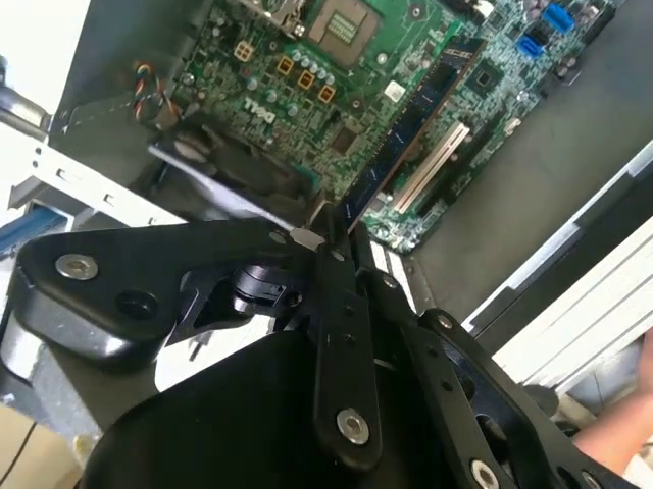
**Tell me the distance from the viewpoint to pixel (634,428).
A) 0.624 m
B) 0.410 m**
A)

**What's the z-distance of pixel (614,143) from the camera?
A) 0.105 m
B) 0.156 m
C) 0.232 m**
C)

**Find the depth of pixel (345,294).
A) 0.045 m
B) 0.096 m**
B)

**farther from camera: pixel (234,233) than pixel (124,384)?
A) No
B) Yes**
B)

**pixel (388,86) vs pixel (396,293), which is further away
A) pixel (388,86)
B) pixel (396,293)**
A)

